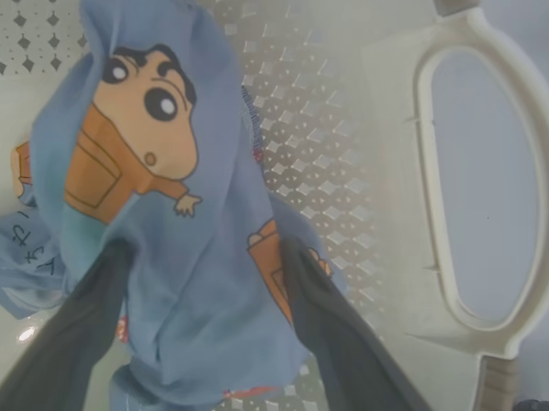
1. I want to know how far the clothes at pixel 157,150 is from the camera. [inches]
3.4 inches
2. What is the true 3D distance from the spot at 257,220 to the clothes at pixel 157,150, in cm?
3.4 centimetres
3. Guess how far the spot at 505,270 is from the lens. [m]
0.429 metres
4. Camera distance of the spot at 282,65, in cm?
15.3 centimetres
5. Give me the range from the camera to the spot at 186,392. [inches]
4.7 inches
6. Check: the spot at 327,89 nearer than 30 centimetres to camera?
yes
